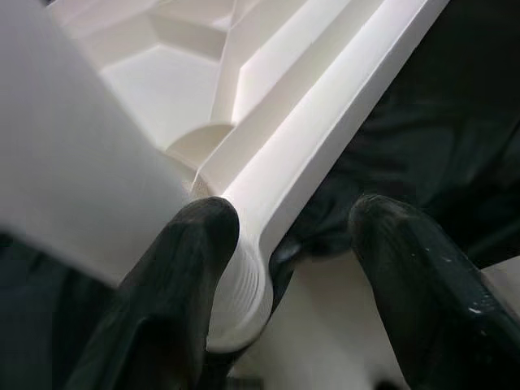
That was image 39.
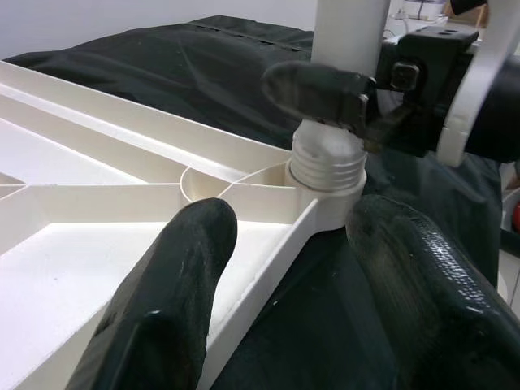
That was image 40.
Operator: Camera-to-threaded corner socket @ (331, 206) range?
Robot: 219 millimeters
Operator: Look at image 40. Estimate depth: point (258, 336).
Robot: 173 millimeters
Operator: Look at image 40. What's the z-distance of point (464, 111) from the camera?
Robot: 137 millimeters
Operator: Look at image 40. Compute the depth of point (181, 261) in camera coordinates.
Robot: 64 millimeters
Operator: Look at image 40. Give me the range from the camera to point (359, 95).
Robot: 146 millimeters
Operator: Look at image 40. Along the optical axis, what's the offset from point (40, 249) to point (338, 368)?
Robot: -32 millimeters
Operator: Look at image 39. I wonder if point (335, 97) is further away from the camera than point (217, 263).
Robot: Yes
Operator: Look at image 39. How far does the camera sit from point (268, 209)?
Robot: 145 millimeters
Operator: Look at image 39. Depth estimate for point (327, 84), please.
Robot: 178 millimeters
